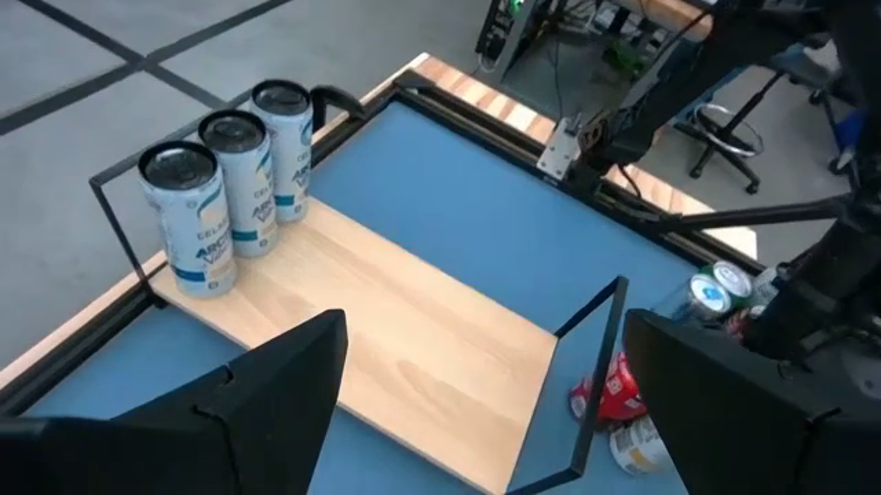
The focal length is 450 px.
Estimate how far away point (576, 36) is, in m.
3.167
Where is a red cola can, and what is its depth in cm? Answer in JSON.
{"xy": [622, 406], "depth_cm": 47.0}
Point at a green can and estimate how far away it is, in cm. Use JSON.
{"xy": [723, 270], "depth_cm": 59.2}
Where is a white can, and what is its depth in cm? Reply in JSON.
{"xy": [640, 454], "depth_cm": 48.0}
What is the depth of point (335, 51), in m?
2.193
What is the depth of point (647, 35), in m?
2.668
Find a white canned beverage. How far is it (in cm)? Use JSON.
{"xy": [280, 96], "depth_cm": 42.3}
